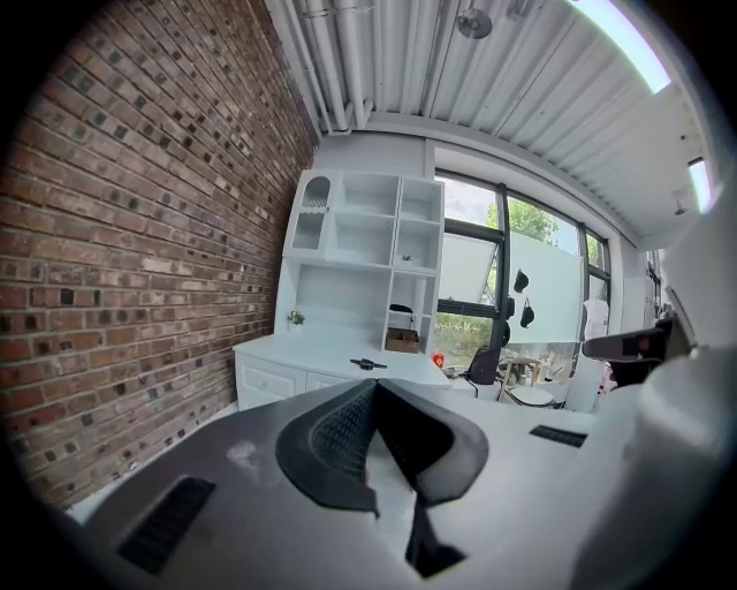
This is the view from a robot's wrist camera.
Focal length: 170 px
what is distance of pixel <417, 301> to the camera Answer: 130 centimetres
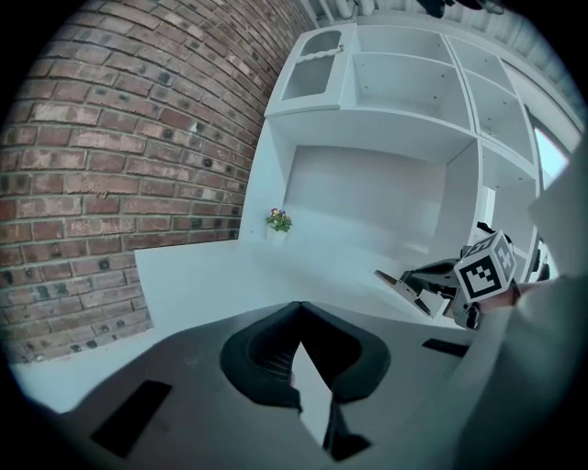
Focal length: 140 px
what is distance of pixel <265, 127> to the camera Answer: 45 centimetres
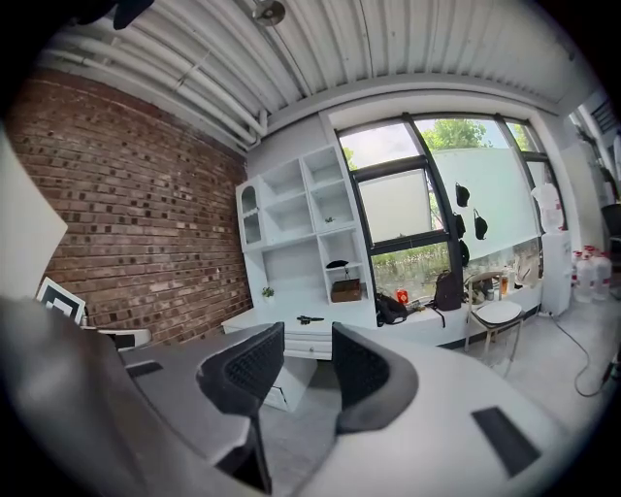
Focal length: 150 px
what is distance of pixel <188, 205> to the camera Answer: 90 centimetres
